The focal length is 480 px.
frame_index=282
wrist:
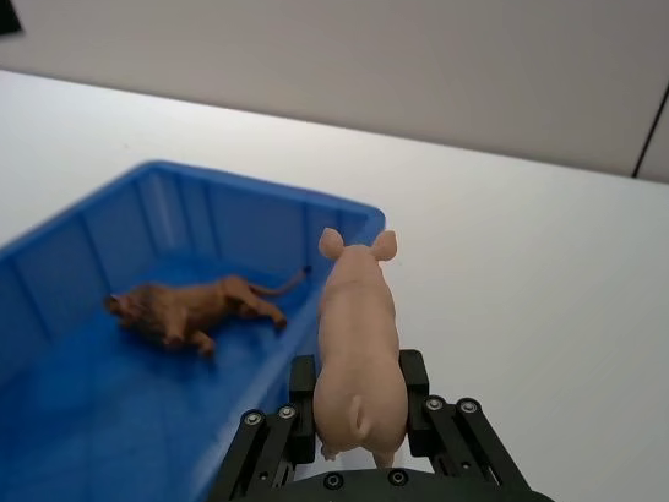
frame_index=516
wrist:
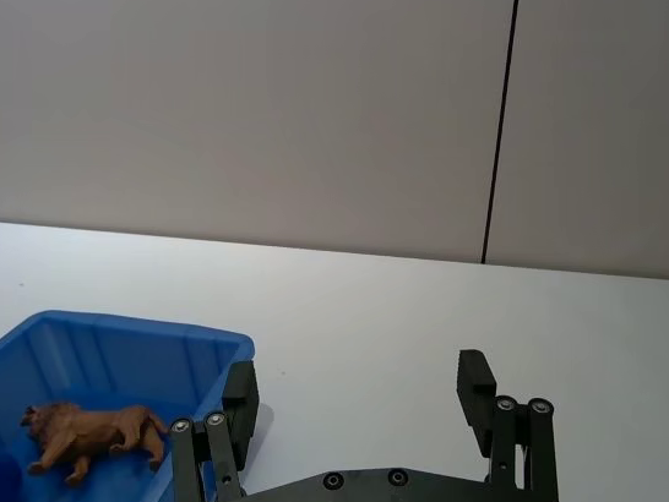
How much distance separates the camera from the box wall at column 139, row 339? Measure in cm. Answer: 34.9 centimetres
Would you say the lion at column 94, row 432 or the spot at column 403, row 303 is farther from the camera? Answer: The spot at column 403, row 303
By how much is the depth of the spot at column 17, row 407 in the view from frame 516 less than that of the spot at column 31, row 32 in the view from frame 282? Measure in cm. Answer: 31.4 centimetres
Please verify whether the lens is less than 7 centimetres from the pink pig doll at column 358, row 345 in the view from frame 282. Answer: No
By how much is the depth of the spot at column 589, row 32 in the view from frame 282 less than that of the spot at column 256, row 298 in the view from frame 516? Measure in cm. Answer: 9.2 centimetres
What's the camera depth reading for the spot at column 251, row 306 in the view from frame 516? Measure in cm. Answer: 49.7 centimetres
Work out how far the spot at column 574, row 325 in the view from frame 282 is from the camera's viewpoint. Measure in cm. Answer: 31.6 centimetres
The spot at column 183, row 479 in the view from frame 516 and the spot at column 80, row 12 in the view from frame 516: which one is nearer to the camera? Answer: The spot at column 183, row 479 in the view from frame 516
